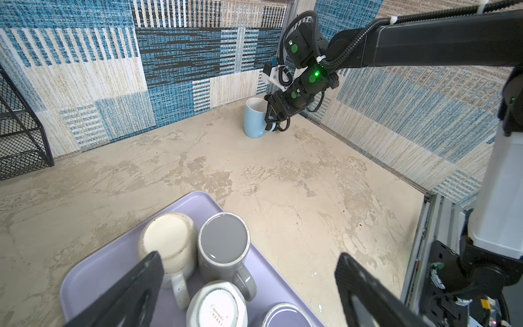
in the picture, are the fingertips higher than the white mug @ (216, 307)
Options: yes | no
yes
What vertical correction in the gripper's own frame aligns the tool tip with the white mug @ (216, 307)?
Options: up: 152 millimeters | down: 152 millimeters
down: 152 millimeters
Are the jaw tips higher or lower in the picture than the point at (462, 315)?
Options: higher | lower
higher
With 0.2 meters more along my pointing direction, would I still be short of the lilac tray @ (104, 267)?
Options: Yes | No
No
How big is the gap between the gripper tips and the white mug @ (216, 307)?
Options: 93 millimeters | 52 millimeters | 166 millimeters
166 millimeters
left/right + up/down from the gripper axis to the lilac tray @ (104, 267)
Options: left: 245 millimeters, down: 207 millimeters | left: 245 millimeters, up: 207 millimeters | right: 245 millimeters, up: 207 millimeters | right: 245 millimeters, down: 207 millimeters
left: 245 millimeters, down: 207 millimeters
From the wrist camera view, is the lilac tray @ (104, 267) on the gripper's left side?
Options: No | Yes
Yes
